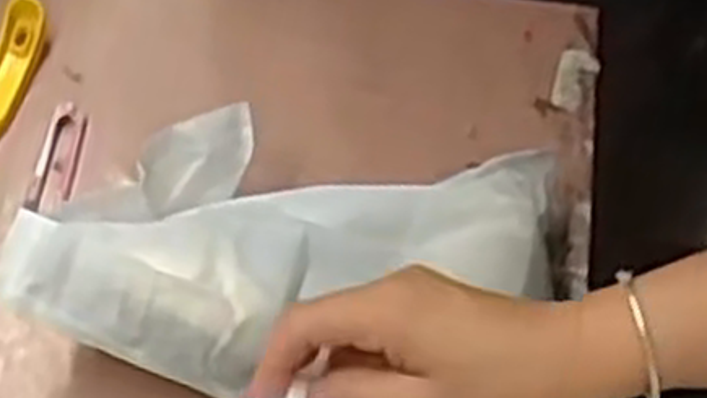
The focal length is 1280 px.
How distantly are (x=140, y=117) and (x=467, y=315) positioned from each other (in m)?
0.339

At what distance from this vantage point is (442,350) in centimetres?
49.6

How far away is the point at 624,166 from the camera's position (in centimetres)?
126.0

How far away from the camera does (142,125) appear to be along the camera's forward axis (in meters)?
0.774

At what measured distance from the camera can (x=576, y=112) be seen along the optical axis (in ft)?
2.626

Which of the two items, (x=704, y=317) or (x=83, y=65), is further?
(x=83, y=65)

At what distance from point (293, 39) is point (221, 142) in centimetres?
14.9

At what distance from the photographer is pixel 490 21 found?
2.733ft

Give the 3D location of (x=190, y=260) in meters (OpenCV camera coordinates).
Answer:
(-0.080, 0.030, 0.631)

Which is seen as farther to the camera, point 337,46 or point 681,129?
point 681,129

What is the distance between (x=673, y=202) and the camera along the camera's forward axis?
1277 mm

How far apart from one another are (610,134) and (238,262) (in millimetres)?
674

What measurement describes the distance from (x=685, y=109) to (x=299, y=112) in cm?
53.9

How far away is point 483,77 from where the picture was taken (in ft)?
2.671

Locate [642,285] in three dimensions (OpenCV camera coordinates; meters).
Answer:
(0.111, 0.033, 0.497)

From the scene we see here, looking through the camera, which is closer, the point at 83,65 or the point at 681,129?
the point at 83,65

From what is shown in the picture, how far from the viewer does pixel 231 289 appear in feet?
2.054

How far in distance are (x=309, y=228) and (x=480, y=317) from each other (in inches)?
6.72

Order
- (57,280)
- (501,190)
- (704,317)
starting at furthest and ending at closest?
(501,190), (57,280), (704,317)

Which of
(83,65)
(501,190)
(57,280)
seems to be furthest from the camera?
(83,65)

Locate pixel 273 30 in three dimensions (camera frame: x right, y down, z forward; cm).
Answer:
(-5.1, -10.8, 82.0)

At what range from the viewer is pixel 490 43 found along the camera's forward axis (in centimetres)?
82.7

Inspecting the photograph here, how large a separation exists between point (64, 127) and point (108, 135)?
26 mm
